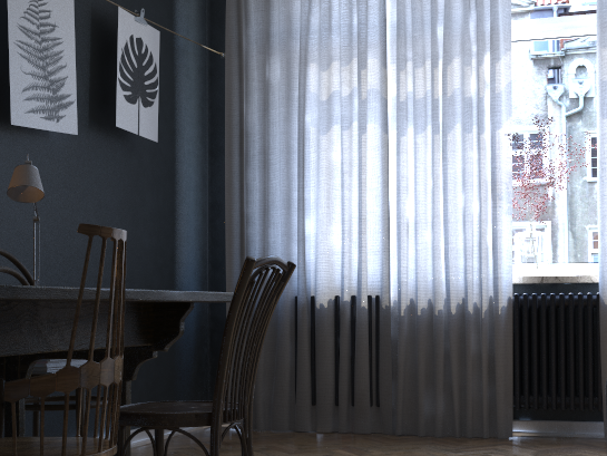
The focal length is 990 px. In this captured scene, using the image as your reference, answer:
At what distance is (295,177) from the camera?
550 cm

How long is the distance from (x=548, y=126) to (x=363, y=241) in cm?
113

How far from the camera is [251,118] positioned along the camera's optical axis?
221 inches

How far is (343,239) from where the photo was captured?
5339 millimetres

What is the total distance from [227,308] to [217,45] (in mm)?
1555

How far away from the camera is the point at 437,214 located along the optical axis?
5128 mm

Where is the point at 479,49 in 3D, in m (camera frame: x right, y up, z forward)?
(0.91, 0.92, 5.11)

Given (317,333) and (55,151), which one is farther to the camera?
(317,333)

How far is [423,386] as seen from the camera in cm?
509

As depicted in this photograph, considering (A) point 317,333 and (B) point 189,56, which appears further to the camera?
(B) point 189,56

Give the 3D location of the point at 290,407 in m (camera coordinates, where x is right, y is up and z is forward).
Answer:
(-0.07, -0.99, 5.40)

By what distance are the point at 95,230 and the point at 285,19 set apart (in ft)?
12.0

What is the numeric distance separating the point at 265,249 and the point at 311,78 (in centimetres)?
97

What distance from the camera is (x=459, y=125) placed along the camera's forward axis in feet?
17.0

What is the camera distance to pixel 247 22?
5673 millimetres

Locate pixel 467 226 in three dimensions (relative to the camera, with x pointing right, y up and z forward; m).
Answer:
(0.85, 0.01, 5.07)

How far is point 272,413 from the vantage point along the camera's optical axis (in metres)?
5.41

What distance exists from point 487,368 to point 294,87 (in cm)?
188

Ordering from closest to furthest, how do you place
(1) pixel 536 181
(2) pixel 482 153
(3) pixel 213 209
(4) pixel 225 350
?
(4) pixel 225 350 < (2) pixel 482 153 < (1) pixel 536 181 < (3) pixel 213 209

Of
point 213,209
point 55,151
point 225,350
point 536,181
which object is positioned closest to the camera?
point 225,350

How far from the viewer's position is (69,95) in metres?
4.36

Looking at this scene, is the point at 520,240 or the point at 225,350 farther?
the point at 520,240

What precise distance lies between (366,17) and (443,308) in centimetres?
162
